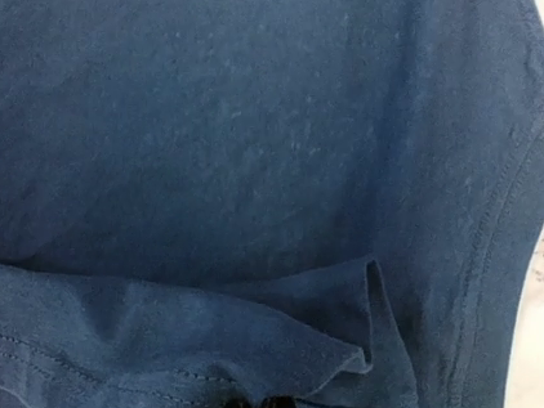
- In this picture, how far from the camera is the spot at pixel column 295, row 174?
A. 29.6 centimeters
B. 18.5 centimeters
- B
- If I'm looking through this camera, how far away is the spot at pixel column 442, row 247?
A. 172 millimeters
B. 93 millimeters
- A
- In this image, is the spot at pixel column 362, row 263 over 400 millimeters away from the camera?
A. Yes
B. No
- B
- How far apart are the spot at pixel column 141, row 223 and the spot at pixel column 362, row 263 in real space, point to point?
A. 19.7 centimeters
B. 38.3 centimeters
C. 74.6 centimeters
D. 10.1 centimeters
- D
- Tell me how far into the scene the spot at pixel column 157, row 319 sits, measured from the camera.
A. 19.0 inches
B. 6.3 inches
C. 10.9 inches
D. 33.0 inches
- B
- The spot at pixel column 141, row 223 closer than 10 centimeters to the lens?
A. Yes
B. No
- B
